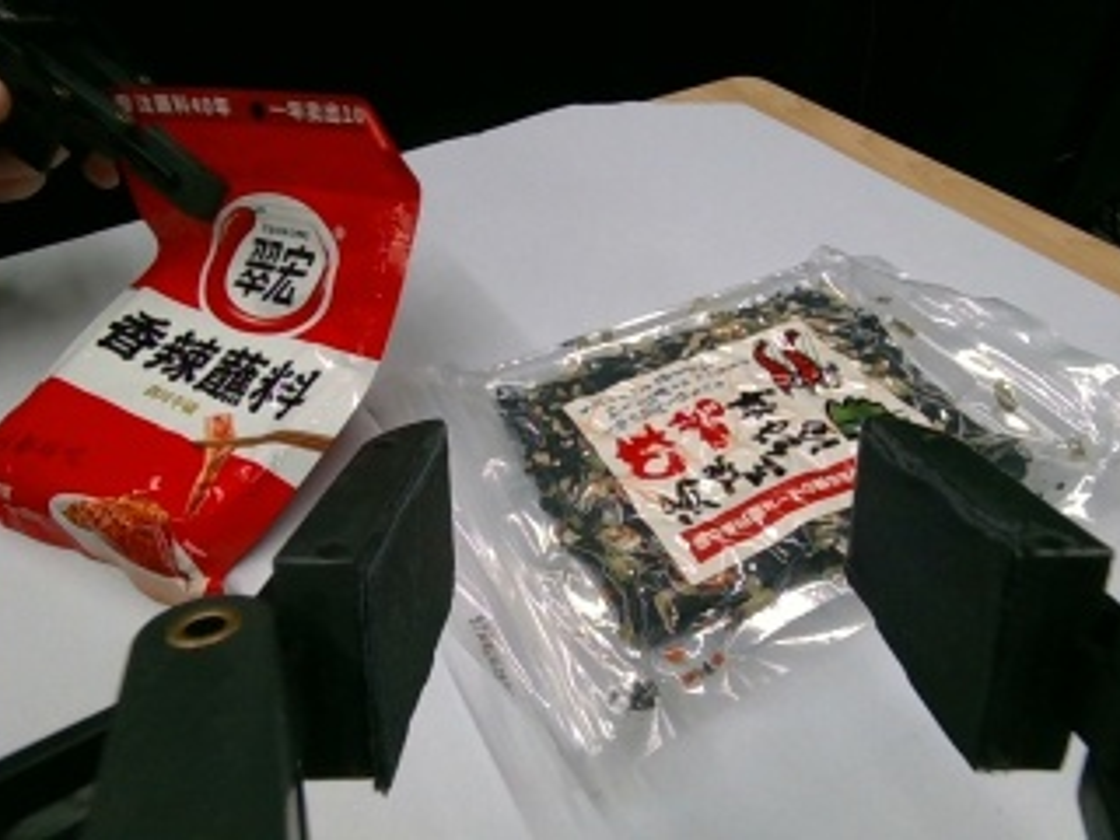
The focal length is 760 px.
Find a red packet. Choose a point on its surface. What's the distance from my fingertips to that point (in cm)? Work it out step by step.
Where the fingertips would meet: pixel (650, 464), depth ≈ 11.2 cm
Red packet: pixel (201, 383), depth ≈ 31.1 cm
Forward = object depth − fingertip depth = 31.1 − 11.2 = 19.9 cm
Right of the fingertips ≈ -16.8 cm
Down from the fingertips ≈ -2.2 cm
Straight-line distance = √(forward² + right² + down²) = √(19.9² + (-16.8)² + (-2.2)²) = 26.1 cm
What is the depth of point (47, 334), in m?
0.38
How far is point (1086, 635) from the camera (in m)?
0.07
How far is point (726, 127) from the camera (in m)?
0.53
